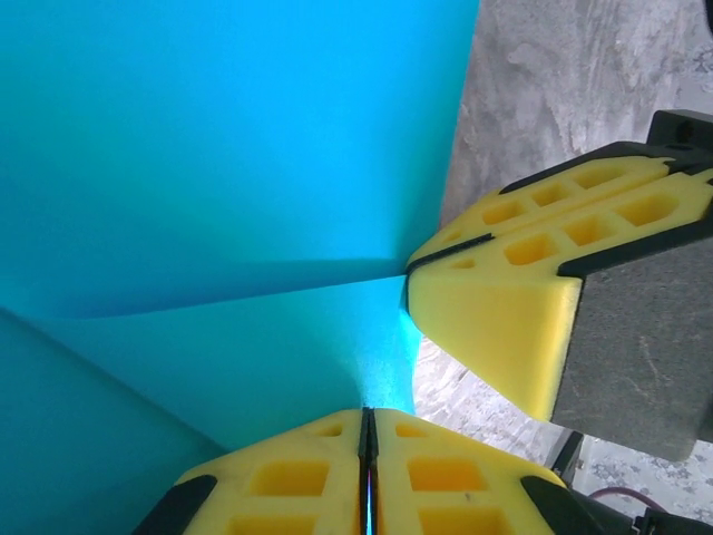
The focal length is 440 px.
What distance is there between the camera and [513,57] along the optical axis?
0.133 metres

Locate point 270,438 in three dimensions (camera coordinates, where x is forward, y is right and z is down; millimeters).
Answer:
(76, -16, 30)

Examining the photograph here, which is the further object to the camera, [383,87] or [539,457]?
[539,457]

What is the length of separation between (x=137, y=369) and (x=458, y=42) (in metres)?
0.100

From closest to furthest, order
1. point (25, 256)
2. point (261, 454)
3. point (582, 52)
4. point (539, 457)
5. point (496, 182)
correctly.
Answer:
point (25, 256), point (261, 454), point (496, 182), point (582, 52), point (539, 457)

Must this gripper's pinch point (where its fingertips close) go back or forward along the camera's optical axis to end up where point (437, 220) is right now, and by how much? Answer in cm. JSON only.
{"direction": "forward", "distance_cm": 2.5}

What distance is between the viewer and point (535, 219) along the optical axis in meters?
0.101

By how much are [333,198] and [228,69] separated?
0.030 meters

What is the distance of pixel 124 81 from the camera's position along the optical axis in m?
0.052

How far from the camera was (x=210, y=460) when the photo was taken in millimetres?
74

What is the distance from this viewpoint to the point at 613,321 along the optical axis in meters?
0.080

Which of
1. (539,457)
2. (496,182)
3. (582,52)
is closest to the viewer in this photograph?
(496,182)

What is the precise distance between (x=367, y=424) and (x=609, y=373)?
1.92 inches

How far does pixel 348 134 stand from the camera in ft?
0.272

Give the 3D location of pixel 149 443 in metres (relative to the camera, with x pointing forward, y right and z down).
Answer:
(0.065, -0.032, 0.026)

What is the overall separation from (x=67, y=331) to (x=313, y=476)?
1.67 inches

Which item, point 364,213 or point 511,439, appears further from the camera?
point 511,439

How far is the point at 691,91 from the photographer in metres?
0.504

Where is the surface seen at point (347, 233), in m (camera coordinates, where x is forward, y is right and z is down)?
(0.089, -0.003, -0.007)

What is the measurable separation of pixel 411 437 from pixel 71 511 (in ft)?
0.167

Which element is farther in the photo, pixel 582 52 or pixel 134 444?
pixel 582 52

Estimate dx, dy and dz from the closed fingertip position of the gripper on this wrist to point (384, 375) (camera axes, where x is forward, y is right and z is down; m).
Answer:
(0.016, 0.004, -0.008)

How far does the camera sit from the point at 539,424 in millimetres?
296

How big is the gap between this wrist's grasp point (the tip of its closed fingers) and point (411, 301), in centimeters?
3.2

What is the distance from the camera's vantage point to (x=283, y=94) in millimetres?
69

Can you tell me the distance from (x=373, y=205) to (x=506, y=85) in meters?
0.072

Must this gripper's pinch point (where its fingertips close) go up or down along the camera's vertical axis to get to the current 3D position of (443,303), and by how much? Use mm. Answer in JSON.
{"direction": "up", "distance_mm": 27}
